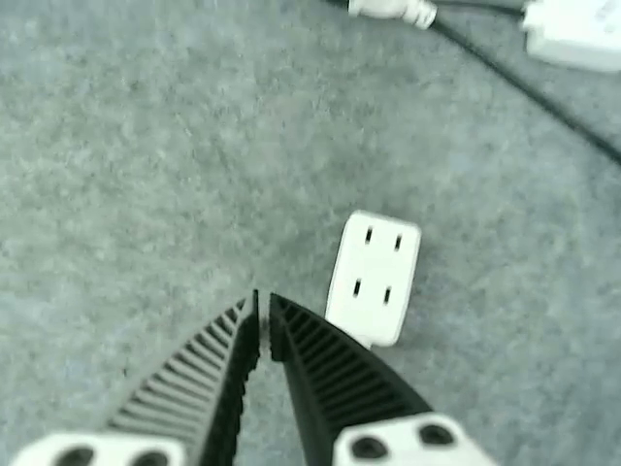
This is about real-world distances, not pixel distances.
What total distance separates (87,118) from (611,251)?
0.795 feet

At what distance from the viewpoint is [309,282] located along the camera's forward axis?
7.40 inches

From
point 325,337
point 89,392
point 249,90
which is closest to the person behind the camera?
point 325,337

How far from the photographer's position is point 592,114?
21.2cm

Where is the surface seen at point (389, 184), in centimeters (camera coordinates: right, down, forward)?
(3.6, -2.2, 19.7)

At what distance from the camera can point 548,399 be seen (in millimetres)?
187

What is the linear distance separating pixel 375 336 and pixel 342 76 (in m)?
0.12

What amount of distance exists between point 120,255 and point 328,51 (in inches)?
5.16

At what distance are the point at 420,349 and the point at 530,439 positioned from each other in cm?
5.8

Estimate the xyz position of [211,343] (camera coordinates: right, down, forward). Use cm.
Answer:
(-2.3, 2.6, 10.2)

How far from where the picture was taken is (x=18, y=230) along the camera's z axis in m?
0.18

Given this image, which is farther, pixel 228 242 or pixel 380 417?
pixel 228 242

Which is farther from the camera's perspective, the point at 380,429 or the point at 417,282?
the point at 417,282

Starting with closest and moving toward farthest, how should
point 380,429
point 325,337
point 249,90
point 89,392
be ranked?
point 380,429 → point 325,337 → point 89,392 → point 249,90

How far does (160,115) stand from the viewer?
0.20 meters

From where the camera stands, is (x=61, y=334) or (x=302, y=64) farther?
(x=302, y=64)

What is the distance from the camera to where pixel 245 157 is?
0.639 ft

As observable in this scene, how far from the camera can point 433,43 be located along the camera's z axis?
212mm

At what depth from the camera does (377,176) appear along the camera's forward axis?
7.79 inches

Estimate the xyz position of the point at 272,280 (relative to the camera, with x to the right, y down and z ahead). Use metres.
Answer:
(-0.016, 0.020, 0.187)

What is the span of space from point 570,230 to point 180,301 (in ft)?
0.58

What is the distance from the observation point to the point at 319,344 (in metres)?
0.10

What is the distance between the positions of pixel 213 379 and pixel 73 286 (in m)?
0.12
